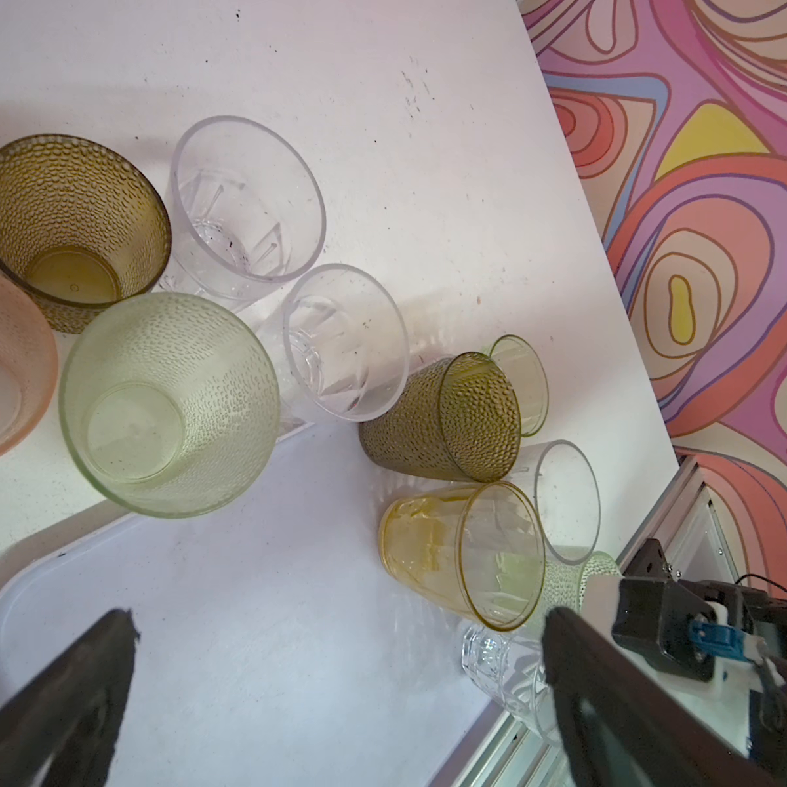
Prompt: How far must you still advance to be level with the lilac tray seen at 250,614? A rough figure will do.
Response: 12 cm.

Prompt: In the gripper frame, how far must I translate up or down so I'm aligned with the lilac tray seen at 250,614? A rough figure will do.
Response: Down 15 cm.

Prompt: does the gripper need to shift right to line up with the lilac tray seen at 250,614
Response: No.

